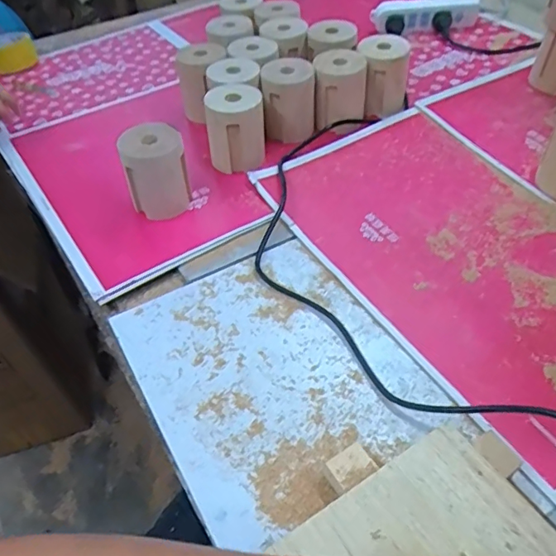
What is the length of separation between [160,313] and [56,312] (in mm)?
605

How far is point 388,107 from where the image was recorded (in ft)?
2.725

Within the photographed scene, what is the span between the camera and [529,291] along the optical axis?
608mm

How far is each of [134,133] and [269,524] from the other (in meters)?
0.471

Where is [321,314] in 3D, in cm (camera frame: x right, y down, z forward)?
(4.9, 4.1, 59.4)

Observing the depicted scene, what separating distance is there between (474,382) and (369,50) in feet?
1.714

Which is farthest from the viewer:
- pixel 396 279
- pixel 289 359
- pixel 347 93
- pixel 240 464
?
pixel 347 93

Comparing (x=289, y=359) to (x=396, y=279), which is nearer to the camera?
(x=289, y=359)

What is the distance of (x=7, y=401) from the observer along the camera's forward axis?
116.3 cm

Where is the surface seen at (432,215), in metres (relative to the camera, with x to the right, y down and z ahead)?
(0.203, -0.082, 0.693)

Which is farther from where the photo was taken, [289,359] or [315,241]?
[315,241]

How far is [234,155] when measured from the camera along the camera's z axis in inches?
29.06

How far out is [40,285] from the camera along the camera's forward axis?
1.017 m

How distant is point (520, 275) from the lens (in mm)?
627

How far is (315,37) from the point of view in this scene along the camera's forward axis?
84.2cm

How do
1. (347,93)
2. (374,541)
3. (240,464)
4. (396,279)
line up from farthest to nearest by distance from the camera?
(347,93) → (396,279) → (240,464) → (374,541)

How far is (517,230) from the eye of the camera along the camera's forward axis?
0.674m

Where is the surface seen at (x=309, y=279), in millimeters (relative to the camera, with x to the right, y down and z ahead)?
(37, 1, 629)

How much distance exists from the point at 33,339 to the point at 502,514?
0.953 meters

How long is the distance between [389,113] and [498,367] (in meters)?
0.461

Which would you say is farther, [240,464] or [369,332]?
[369,332]

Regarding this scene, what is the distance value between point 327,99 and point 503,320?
408 mm

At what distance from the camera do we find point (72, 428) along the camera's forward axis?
131.8 centimetres
